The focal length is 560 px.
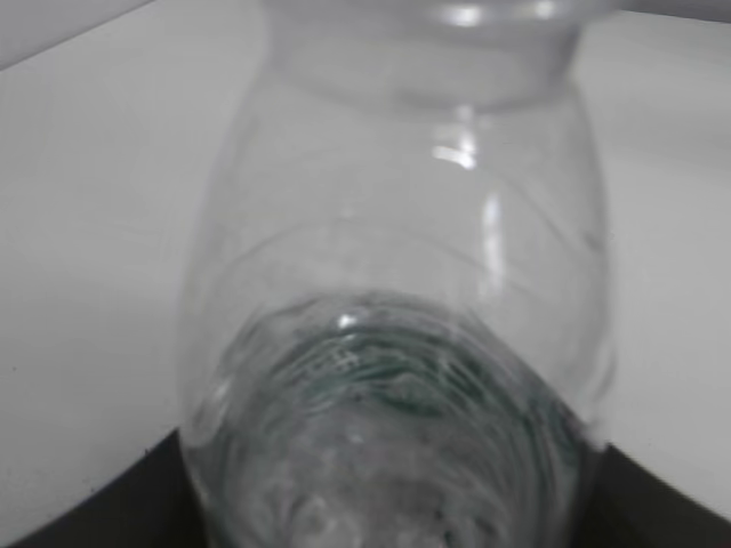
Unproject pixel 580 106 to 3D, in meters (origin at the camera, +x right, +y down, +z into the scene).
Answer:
(0.153, -0.106, 0.402)

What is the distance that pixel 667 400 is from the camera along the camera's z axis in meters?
0.204

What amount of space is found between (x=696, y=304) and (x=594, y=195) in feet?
0.301

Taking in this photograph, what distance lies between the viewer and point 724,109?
0.396 metres

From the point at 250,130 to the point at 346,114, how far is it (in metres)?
0.066

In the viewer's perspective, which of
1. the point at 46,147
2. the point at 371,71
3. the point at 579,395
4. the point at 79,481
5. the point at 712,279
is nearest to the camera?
the point at 79,481

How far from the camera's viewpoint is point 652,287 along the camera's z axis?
0.251 m

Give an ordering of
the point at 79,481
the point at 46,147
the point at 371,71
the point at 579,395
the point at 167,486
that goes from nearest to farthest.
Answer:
the point at 167,486 → the point at 79,481 → the point at 579,395 → the point at 46,147 → the point at 371,71

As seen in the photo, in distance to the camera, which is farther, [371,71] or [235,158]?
[371,71]

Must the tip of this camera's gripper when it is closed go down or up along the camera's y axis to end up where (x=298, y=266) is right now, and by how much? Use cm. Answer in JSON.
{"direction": "up", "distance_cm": 3.0}

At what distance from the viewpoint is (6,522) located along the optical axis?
6.41 inches

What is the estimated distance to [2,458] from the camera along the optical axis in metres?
0.178

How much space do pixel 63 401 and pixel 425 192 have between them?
202 mm

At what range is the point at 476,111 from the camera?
394mm

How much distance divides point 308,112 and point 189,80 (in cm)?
9.5

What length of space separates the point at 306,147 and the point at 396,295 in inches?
5.35

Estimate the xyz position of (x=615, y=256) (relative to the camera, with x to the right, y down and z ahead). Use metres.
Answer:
(0.120, 0.000, 0.272)

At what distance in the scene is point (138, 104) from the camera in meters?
0.372

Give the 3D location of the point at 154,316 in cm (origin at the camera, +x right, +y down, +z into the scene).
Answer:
(-8.5, 2.5, 22.8)

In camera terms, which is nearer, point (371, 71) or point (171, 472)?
point (171, 472)

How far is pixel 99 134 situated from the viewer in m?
0.340

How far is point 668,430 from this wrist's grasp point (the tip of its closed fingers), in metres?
0.128

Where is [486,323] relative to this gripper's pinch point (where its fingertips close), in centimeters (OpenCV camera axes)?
(4.9, -0.6, 12.0)

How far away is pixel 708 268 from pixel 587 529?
224mm

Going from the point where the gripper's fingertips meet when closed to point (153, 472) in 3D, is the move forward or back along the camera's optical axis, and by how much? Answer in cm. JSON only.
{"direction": "back", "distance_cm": 3.7}

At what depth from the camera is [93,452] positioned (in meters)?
0.181
